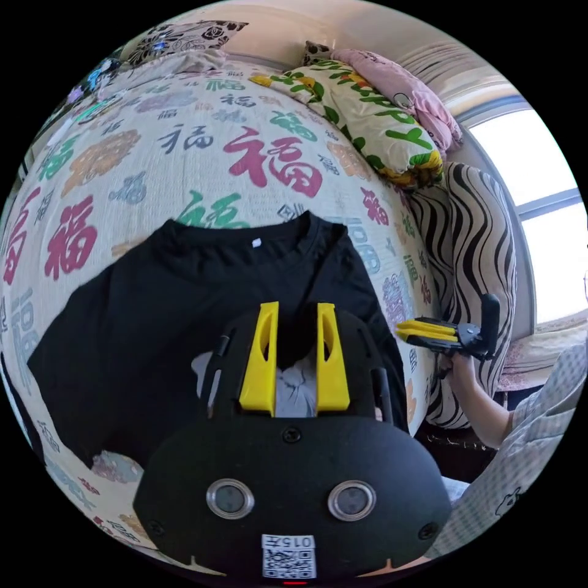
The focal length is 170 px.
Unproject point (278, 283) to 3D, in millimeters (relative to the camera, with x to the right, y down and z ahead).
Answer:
(-24, -25, 242)

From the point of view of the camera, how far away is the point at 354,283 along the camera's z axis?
1.005 ft

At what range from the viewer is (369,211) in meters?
0.41

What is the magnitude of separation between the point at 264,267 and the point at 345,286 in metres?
0.14

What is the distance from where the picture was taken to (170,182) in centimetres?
18.5

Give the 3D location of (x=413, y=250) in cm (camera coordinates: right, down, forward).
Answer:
(44.3, -18.8, 54.6)

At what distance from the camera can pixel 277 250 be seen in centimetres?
24.8

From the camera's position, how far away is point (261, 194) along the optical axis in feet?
0.83

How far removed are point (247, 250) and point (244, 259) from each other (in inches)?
0.59

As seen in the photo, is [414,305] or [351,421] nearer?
[351,421]

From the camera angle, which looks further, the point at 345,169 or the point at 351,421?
the point at 345,169

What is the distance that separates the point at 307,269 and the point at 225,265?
0.13 meters

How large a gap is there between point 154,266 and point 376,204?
57.5cm

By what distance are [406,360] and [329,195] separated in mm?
461

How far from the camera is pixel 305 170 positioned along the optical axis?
1.038ft

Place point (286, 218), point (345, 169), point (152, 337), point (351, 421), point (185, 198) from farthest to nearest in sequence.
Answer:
point (345, 169) > point (286, 218) > point (185, 198) > point (152, 337) > point (351, 421)

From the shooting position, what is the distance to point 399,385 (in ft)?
1.15

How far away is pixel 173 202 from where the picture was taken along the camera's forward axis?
0.19 m

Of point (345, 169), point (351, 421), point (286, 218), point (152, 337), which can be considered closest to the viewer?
point (351, 421)

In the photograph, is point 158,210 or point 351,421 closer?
point 351,421

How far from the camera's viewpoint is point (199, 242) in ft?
0.63

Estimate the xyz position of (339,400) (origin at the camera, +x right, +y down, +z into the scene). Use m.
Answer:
(0.018, 0.040, 0.062)

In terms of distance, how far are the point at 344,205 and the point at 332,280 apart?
210mm
